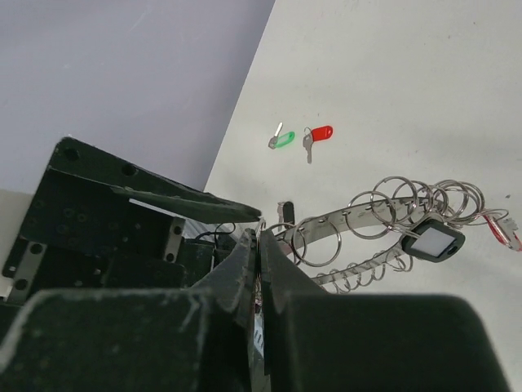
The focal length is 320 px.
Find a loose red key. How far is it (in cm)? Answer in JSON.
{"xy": [320, 133], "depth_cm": 51.9}
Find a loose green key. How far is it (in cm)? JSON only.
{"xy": [283, 139], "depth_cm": 59.3}
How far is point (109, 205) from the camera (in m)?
0.199
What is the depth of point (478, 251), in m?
0.313
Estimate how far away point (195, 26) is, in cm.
71.3
